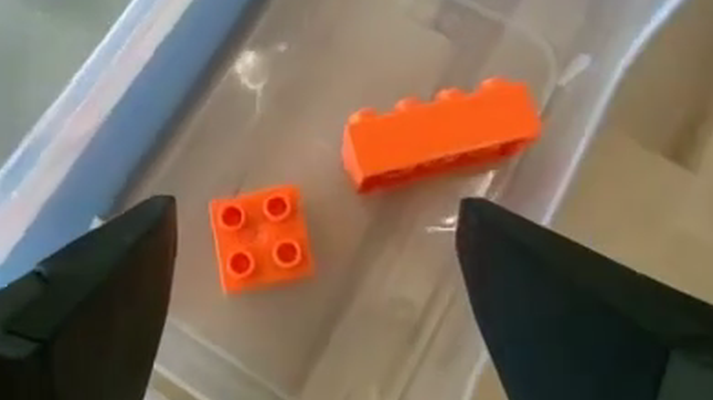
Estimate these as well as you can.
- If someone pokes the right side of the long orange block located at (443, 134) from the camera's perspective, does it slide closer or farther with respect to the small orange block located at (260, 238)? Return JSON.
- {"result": "closer"}
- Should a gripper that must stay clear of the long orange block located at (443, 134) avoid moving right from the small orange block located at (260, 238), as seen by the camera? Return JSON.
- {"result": "yes"}
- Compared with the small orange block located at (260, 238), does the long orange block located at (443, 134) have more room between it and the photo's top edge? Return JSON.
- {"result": "no"}
